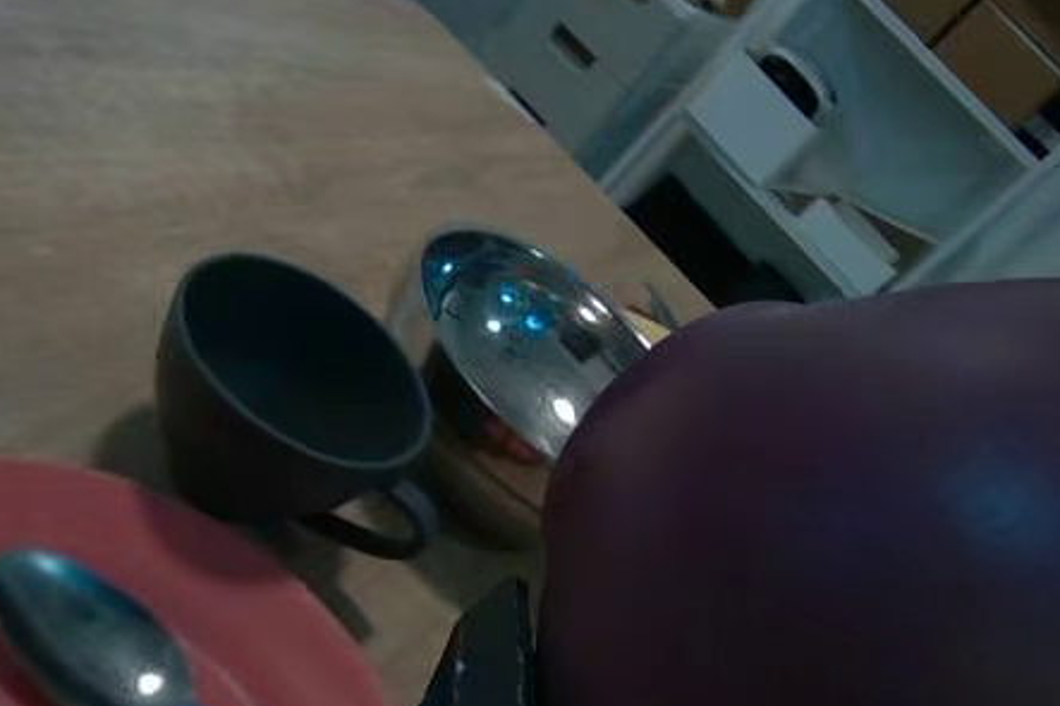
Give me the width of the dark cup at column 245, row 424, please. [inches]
approx. 3.8 inches

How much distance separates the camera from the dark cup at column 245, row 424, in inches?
approx. 11.5 inches

